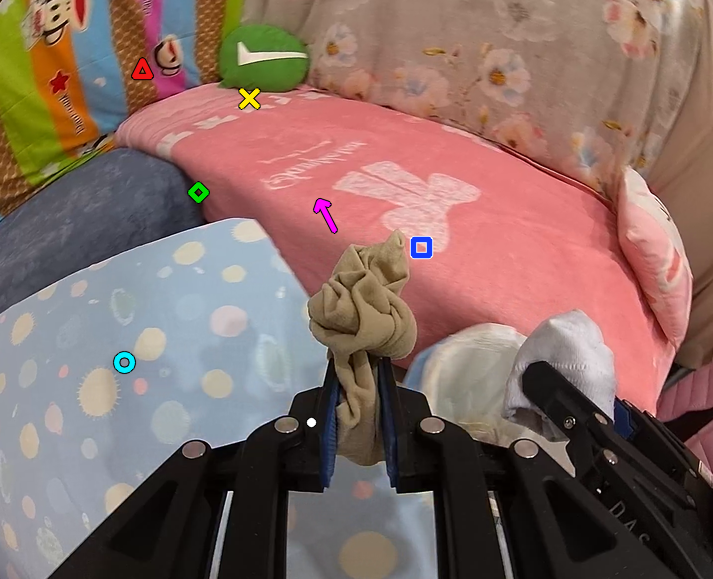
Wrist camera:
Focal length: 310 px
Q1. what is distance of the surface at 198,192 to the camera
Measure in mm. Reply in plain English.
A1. About 661 millimeters.

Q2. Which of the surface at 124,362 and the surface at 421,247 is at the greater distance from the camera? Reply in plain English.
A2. Farther: the surface at 421,247

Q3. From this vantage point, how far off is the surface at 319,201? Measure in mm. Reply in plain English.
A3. About 463 millimeters from the camera.

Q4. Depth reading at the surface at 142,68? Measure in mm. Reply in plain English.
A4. That's 575 millimeters.

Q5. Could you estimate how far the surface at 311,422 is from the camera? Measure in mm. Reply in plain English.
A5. It's roughly 81 millimeters from the lens.

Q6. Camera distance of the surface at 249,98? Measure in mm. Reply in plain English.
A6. Roughly 815 millimeters.

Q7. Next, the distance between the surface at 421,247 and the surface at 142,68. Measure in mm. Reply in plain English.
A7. roughly 982 millimeters

